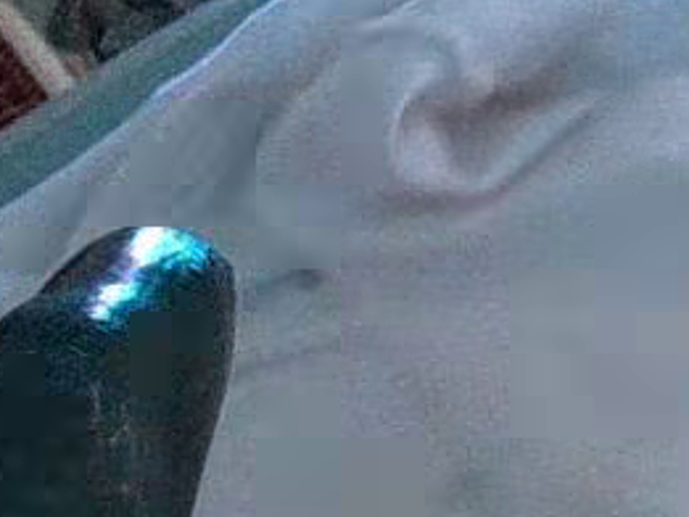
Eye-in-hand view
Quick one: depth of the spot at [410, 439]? 8.5 inches
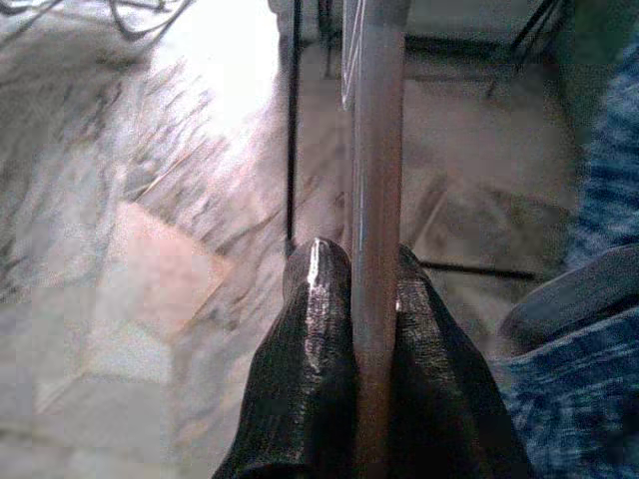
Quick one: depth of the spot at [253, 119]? 40.7 inches
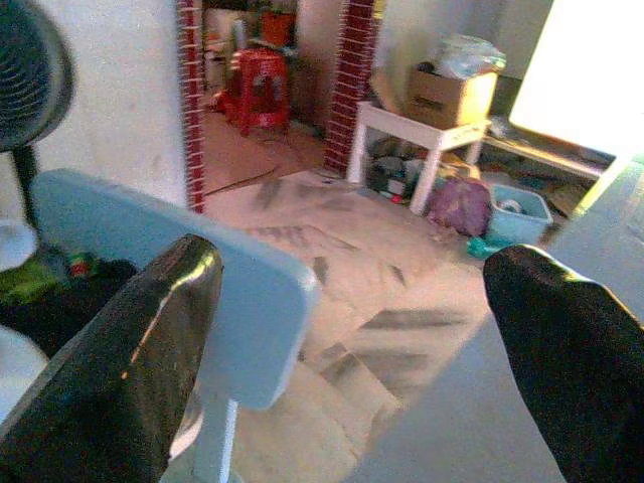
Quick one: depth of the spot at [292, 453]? 33.1 inches
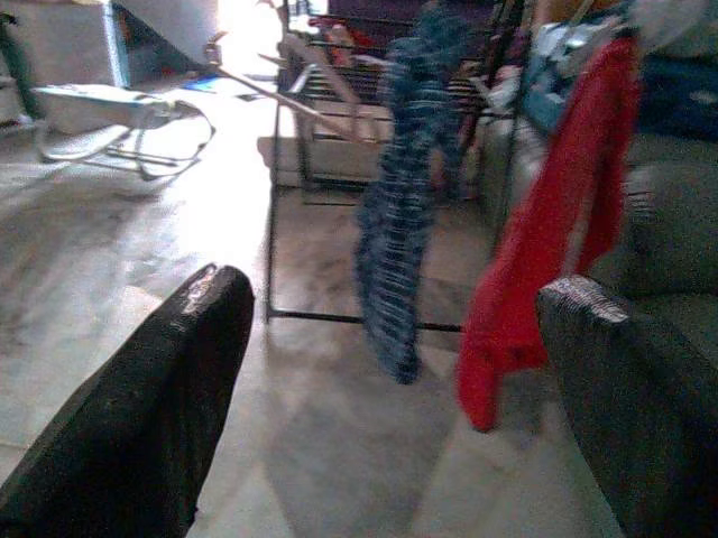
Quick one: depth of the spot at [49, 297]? 43.8 inches
